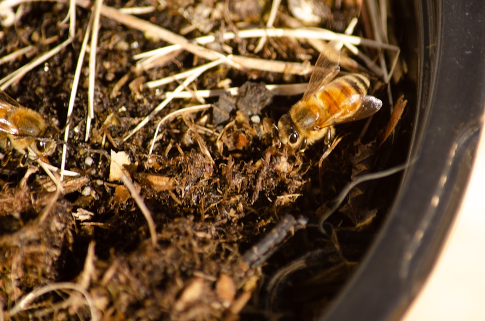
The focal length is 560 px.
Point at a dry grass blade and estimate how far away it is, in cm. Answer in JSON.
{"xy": [73, 95], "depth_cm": 6.5}
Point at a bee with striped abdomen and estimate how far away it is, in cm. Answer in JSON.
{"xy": [326, 103], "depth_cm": 6.4}
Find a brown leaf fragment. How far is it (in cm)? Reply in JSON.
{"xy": [394, 119], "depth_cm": 5.7}
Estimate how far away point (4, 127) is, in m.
0.062
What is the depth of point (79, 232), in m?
0.057
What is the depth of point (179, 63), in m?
0.069
